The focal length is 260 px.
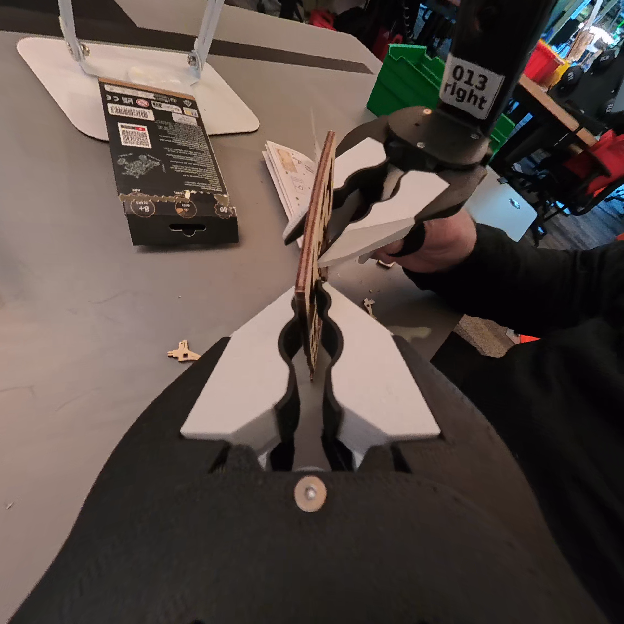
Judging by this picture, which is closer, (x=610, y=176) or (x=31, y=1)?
(x=31, y=1)

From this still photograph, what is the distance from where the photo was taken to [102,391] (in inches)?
6.98

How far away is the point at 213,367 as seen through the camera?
8.2 cm

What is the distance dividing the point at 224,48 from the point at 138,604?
66.0 cm

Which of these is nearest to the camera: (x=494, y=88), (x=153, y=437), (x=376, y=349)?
(x=153, y=437)

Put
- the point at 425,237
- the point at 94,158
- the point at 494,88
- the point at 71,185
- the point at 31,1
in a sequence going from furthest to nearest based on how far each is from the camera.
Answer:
1. the point at 31,1
2. the point at 94,158
3. the point at 71,185
4. the point at 425,237
5. the point at 494,88

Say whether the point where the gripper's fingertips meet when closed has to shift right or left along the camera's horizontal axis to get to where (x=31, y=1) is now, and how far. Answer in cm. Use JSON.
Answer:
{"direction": "left", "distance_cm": 34.5}

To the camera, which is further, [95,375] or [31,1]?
[31,1]

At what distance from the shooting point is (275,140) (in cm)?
38.7

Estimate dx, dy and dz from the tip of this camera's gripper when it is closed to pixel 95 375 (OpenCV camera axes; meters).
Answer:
(-0.149, 0.059, 0.028)

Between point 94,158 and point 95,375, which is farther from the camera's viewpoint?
point 94,158

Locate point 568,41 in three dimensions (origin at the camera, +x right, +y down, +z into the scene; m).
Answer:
(3.791, -3.998, 3.873)

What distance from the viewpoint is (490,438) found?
0.204 ft

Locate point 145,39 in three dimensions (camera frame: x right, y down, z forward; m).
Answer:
(-0.240, -0.391, 0.376)

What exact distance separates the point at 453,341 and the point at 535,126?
2.524 metres

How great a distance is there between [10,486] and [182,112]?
0.352m

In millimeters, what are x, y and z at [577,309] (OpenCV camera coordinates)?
(316, -3, 311)

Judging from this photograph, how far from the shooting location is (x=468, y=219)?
0.254 m

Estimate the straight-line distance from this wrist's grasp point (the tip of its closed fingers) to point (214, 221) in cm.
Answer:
15.4

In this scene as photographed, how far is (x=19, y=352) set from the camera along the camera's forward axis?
0.170 m

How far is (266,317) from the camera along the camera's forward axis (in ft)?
0.341

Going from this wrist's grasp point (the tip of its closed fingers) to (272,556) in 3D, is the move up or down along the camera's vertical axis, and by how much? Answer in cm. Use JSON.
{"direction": "down", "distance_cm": 5.4}

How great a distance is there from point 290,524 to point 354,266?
30.6 centimetres

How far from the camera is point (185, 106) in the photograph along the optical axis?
299 millimetres

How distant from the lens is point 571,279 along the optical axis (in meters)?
0.319

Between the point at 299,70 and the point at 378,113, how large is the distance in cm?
18.4

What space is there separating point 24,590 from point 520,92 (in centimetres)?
214.8
